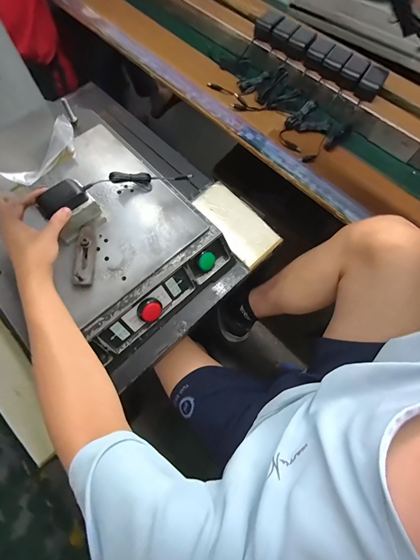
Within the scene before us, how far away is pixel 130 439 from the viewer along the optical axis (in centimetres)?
29.6

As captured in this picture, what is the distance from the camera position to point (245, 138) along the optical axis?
58.9cm

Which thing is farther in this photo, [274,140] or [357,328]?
[274,140]

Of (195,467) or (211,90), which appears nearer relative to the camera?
(211,90)

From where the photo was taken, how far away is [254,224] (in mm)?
603

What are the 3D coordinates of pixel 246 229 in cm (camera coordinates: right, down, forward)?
(7.9, -10.8, 59.9)

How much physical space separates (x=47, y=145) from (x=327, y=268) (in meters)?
0.463

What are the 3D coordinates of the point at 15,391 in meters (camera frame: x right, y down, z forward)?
(-0.327, 0.187, 0.466)

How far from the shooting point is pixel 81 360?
360 millimetres

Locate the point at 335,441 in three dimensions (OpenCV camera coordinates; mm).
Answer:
(108, 140, 239)

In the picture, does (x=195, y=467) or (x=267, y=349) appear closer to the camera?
(x=195, y=467)

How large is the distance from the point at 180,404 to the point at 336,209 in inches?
19.84

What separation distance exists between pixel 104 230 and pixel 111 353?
0.715 ft

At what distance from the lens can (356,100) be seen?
0.570 m

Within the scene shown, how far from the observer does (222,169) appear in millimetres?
872

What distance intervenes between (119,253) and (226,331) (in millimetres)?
415

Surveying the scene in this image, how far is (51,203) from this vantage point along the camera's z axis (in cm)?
43.1

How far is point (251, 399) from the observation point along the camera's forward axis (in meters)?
0.563

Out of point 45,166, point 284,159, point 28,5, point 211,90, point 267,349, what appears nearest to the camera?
point 45,166

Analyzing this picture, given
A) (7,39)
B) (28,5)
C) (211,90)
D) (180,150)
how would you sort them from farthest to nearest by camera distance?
1. (180,150)
2. (28,5)
3. (211,90)
4. (7,39)

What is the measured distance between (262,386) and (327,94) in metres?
0.642

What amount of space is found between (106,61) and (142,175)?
3.749 feet

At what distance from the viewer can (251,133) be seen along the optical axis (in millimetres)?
587
